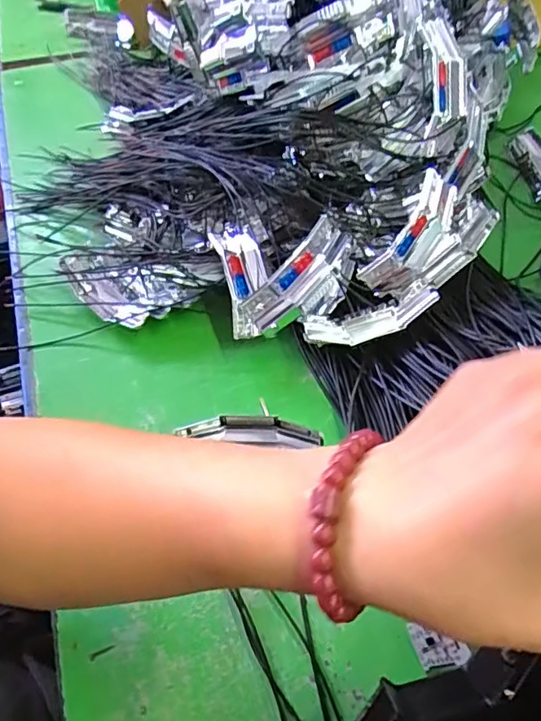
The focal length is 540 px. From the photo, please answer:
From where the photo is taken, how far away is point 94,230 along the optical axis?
49.8 centimetres

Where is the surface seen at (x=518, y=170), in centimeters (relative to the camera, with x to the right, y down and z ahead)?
(26.4, -20.2, 56.8)

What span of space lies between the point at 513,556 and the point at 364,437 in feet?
0.211

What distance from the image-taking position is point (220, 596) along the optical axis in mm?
328

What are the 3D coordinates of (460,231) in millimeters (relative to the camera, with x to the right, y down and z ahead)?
(150, -101, 422)

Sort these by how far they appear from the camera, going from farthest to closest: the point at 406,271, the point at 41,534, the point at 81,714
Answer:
the point at 406,271 > the point at 81,714 > the point at 41,534

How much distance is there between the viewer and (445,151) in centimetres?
41.5

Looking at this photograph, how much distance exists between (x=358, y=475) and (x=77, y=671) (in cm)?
23.3

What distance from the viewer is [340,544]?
6.50 inches

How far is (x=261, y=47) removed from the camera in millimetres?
427

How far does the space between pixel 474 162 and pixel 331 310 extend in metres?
0.161

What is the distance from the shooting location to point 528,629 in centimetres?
14.6

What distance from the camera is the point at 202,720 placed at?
290mm

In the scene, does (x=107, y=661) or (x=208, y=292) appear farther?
(x=208, y=292)

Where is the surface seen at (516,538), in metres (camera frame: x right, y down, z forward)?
(0.065, 0.047, 0.141)

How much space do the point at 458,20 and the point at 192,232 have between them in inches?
14.58

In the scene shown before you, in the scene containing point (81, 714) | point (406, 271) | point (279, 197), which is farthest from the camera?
point (279, 197)

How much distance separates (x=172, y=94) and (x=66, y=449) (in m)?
0.477

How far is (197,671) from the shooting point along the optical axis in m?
0.304

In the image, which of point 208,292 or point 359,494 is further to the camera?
point 208,292

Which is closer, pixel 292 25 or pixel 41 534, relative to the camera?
pixel 41 534

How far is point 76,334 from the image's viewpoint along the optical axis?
0.449 metres

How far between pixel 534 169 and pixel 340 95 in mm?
271
